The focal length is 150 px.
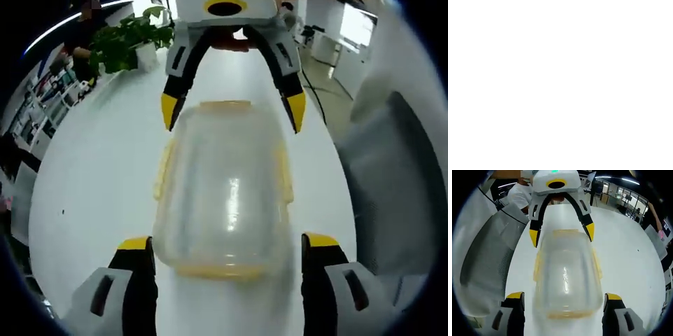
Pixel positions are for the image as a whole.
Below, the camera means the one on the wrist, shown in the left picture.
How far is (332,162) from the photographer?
204mm

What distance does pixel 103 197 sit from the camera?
19.1 cm

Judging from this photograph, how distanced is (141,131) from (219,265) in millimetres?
269

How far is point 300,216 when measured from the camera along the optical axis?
170 mm

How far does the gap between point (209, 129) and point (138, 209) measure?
17.0 centimetres

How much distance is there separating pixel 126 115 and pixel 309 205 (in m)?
0.415

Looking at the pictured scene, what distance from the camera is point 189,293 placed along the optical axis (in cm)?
13.0

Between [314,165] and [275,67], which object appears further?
[314,165]

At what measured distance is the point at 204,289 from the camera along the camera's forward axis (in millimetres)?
132

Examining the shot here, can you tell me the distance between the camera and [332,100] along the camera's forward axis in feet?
5.184

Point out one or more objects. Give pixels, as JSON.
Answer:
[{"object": "grey mesh chair", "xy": [391, 175]}, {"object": "potted plant", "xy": [125, 42]}, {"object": "white table", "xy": [91, 175]}, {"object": "clear plastic food container", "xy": [224, 189]}]

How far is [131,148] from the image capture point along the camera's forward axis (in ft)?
0.770

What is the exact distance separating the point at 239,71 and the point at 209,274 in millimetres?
446

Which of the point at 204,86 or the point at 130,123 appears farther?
the point at 204,86

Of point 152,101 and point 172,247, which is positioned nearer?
point 172,247

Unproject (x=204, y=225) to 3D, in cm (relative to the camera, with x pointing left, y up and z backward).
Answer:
(2.8, -6.8, -17.0)

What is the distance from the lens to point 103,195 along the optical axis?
19.2cm

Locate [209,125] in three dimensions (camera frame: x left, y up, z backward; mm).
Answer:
(32, 75, -246)
